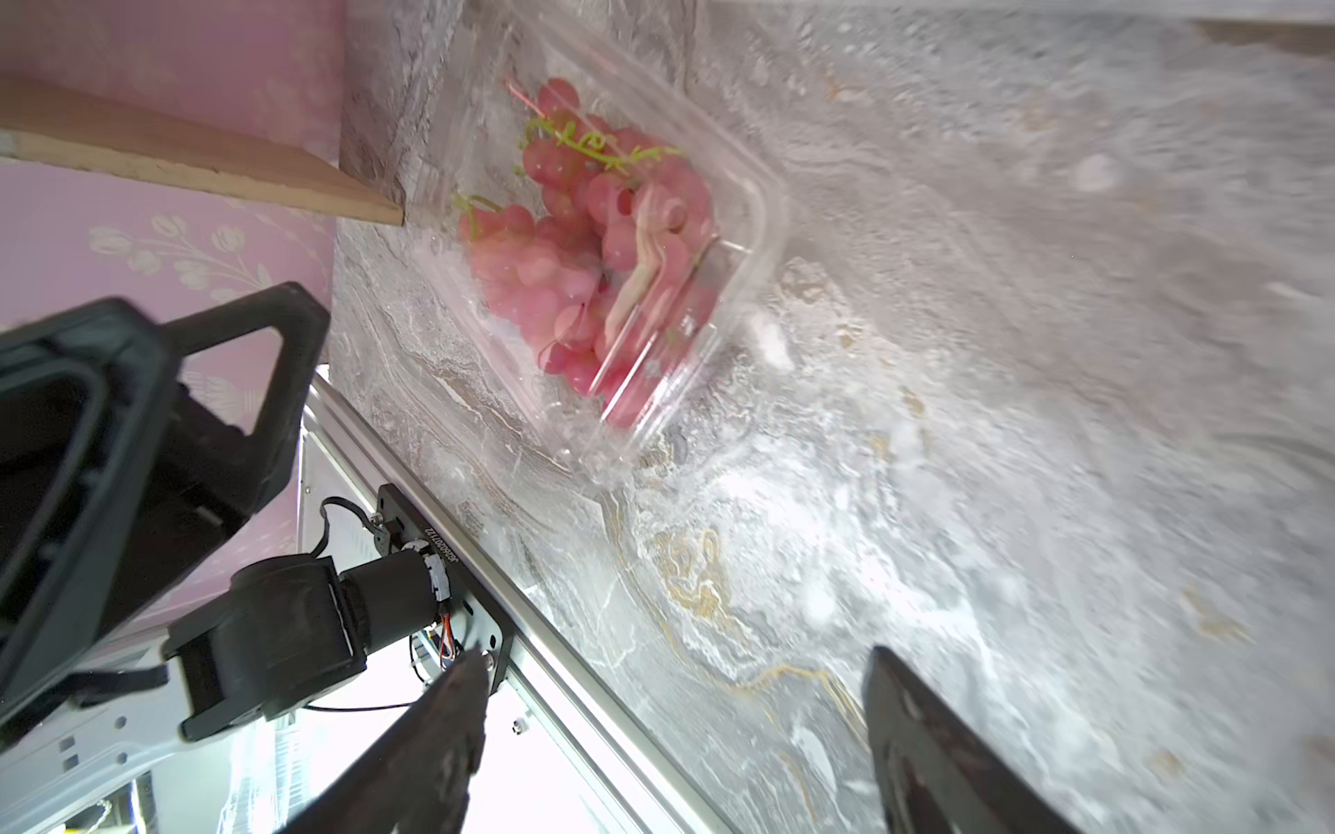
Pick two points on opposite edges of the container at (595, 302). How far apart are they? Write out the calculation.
Real size ≈ 20.2 cm
Opposite edges: (473, 340), (663, 83)
Size in pixels = sqrt((663 - 473)^2 + (340 - 83)^2) = 320 px
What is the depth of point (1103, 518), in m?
0.149
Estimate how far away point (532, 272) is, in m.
0.208
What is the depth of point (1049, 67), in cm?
14.4
